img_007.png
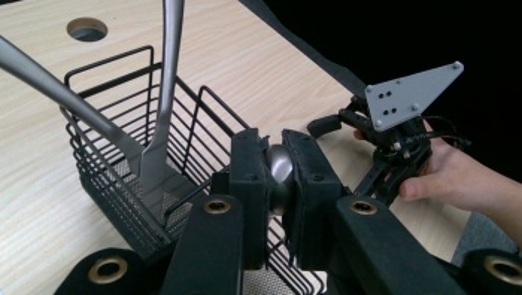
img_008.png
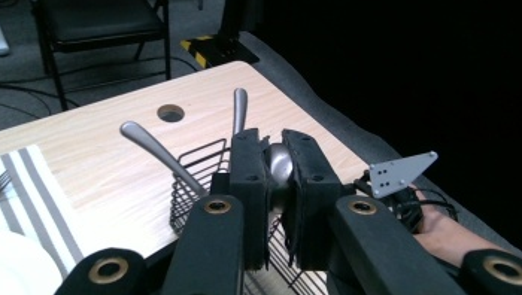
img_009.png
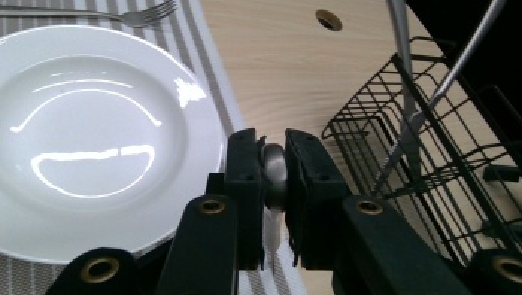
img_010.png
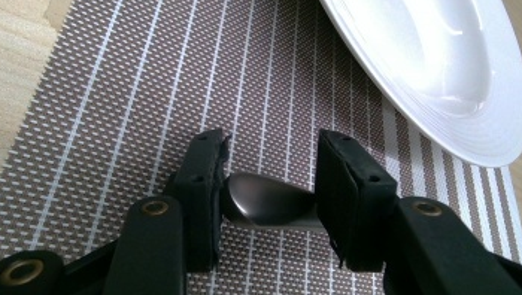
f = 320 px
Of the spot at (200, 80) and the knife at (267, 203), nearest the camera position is the knife at (267, 203).
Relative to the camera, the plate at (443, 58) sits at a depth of nine inches.
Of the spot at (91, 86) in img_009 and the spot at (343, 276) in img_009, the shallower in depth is the spot at (343, 276) in img_009.
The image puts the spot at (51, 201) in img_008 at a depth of seventeen inches.
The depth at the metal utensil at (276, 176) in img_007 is four inches.
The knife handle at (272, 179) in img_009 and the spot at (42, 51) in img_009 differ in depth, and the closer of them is the knife handle at (272, 179) in img_009.
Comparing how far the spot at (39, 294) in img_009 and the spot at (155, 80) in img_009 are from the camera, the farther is the spot at (155, 80) in img_009.
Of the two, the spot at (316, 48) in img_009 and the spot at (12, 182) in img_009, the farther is the spot at (316, 48) in img_009.
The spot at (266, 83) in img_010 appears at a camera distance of five inches.
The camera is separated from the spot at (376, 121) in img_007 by twelve inches.
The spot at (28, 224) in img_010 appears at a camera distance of three inches.
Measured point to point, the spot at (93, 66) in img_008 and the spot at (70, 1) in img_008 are seventeen inches apart.
